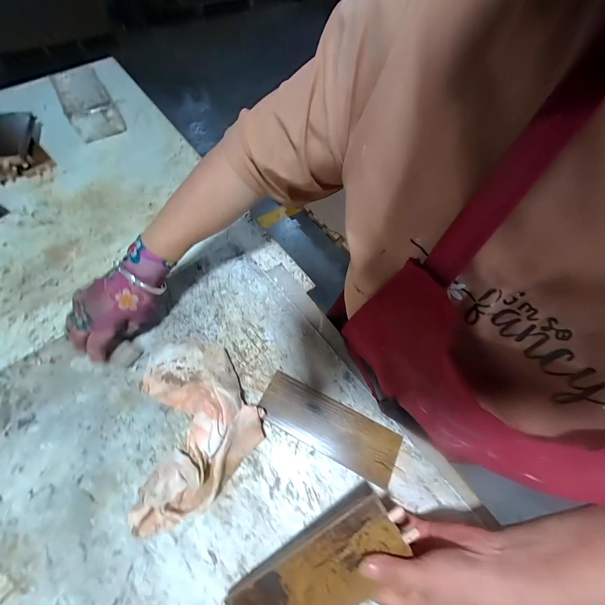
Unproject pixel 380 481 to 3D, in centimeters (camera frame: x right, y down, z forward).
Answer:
(9.3, 21.4, 32.5)

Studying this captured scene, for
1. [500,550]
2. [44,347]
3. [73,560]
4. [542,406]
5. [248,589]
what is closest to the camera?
[542,406]

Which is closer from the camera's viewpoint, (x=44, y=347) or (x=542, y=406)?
(x=542, y=406)

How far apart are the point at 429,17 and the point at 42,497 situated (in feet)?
1.850

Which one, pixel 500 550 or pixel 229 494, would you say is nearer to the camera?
pixel 500 550

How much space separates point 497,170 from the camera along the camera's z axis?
0.463 ft

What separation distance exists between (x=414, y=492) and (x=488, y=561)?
0.105 m

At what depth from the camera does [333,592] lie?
0.256m

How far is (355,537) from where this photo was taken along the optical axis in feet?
0.865

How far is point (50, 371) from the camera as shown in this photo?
15.50 inches

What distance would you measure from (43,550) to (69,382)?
0.188 metres

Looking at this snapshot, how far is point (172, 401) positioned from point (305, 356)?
185 mm

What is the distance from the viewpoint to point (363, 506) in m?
0.268

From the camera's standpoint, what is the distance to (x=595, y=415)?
0.511ft

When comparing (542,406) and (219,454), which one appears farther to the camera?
(219,454)

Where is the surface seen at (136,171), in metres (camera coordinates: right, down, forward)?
(-0.375, -0.296, 0.612)

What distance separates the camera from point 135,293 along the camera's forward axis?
346 millimetres

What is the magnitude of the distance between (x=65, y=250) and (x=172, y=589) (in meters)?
0.568

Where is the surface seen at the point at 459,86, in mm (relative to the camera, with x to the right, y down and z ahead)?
(82, -113, 142)

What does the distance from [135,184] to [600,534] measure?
844 millimetres

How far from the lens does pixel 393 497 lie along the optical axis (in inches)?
12.99

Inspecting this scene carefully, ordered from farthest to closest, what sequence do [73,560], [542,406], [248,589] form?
[73,560]
[248,589]
[542,406]

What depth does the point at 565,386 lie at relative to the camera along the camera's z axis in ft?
0.534
